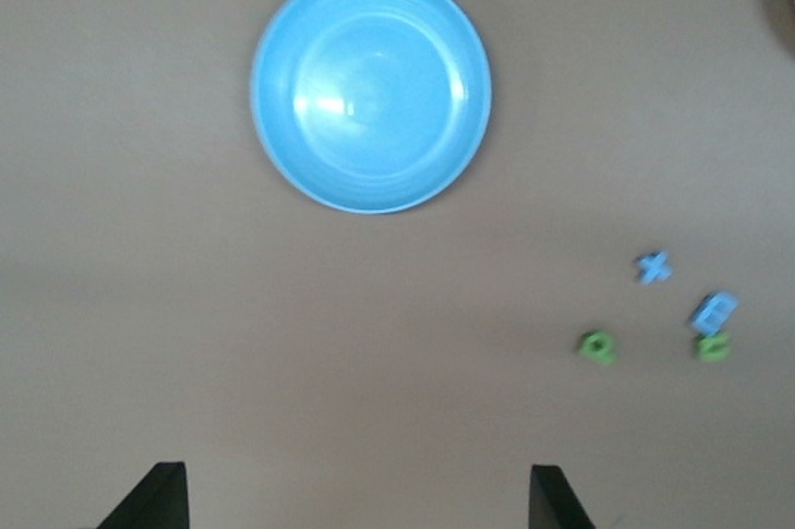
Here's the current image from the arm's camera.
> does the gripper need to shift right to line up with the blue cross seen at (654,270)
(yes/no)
Yes.
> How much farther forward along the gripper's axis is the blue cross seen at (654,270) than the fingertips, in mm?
Roughly 372 millimetres.
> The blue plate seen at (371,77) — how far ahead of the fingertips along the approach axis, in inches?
Roughly 14.1 inches.
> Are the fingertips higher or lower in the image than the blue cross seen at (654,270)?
Lower.
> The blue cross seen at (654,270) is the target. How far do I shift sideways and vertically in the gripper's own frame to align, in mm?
248 millimetres to the right, then 36 millimetres up.
